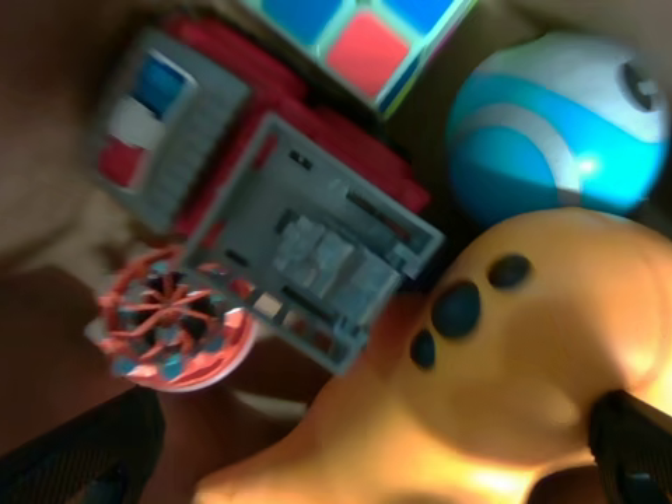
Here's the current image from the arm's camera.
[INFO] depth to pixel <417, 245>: 9.6 centimeters.
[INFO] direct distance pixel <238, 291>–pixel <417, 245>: 4.2 centimeters.
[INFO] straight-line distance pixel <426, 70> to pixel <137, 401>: 13.1 centimeters.
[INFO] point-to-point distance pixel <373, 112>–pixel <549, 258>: 5.6 centimeters.
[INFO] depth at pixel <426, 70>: 15.5 centimeters.
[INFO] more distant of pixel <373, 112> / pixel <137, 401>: Pixel <373, 112>.
